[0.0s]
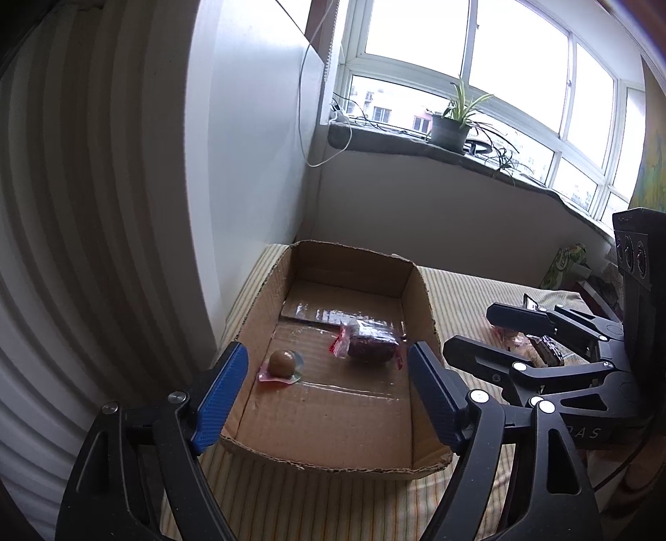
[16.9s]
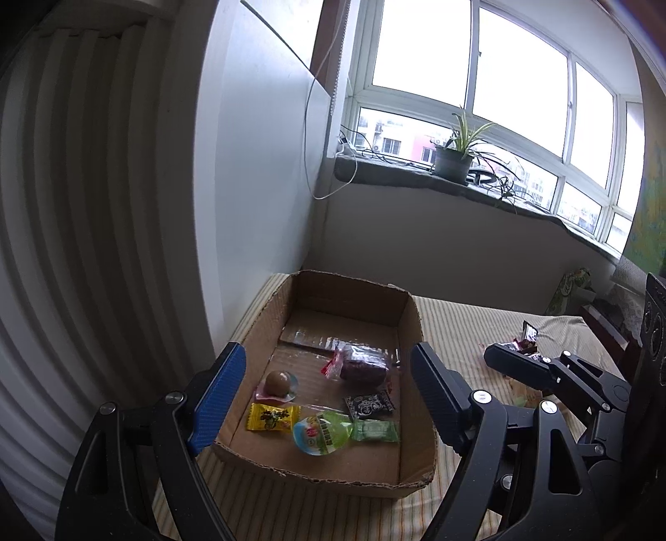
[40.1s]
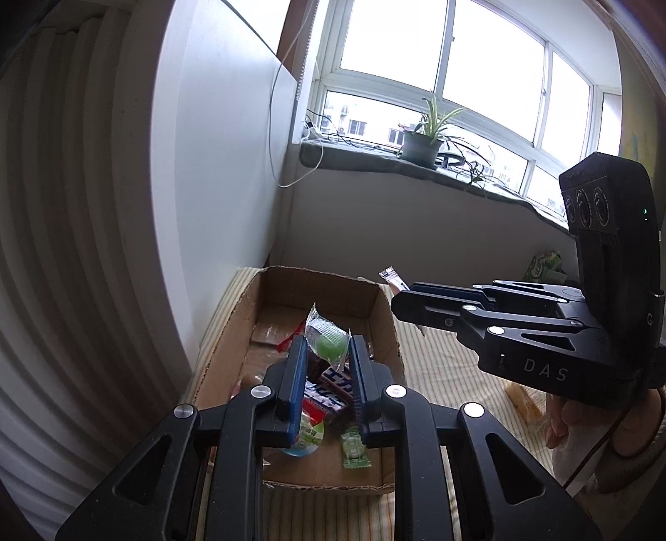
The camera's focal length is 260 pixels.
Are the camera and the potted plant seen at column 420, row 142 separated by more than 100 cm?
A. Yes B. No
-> B.
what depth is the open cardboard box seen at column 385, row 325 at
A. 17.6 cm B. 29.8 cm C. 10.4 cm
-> B.
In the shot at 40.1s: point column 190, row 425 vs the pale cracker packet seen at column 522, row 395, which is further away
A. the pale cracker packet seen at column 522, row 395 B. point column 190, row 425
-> A.
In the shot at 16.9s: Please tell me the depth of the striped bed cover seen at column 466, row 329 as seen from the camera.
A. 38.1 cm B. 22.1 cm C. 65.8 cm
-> A.
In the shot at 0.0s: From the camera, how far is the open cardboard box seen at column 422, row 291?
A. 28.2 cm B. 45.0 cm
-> A.
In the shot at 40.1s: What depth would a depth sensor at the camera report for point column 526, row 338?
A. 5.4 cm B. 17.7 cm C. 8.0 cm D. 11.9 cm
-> C.
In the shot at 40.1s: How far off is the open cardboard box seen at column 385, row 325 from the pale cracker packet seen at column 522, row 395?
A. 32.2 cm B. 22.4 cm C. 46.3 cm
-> B.
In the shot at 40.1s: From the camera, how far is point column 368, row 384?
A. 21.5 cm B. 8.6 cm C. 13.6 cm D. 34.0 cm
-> B.
